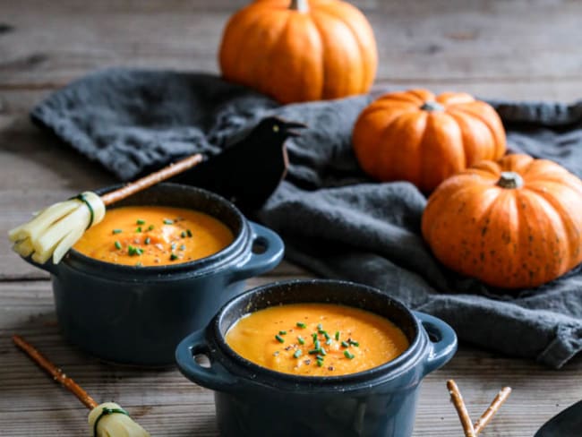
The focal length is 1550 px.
1. How far is the dark blue ceramic pot located at [158, 291] from the ceramic pot rim located at [318, 381] (mm)? A rough figure will do. Leave out the unit.
126
2. The cheese strand broom located at [80, 217]: how long (mm)? A rough figure will do. Leave out the unit.
103
3. Hey, how wide's the pretzel stick on table located at [55, 372] (mm)? A rough figure will do. Leave out the unit.
5
4. Actual length of the ceramic pot rim located at [318, 381], please. Answer in mm. A rough figure will do. Leave out the unit.
94
5. Which is the more distant of the pretzel stick on table located at [55, 372] and the orange pumpkin located at [426, 136]?
orange pumpkin
6. Tell me the distance between the camera and the ceramic pot rim located at [318, 381]. Answer in mm. A rough figure will do. Leave out the unit.
673
7. What is the true length of the orange pumpkin located at [426, 136], not its size in pixels (mm)? A rough figure will do. Leave out the unit.
96
8. What's the dark blue ceramic pot located at [158, 291]'s width (mm)? A rough figure will do. Leave out the unit.
116
